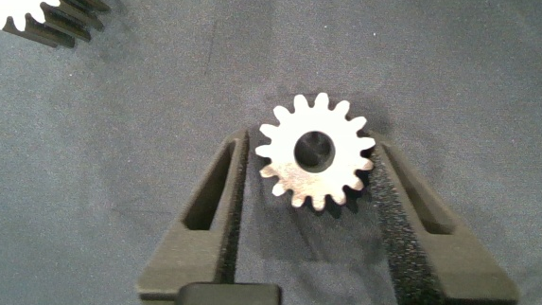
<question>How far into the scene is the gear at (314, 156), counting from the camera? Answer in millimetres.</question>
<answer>128</answer>
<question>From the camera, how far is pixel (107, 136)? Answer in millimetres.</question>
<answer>140</answer>
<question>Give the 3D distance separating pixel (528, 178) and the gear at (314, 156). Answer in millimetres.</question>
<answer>93</answer>
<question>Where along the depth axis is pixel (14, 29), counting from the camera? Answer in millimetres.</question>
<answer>120</answer>
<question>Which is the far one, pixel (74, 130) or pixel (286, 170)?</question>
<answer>pixel (74, 130)</answer>
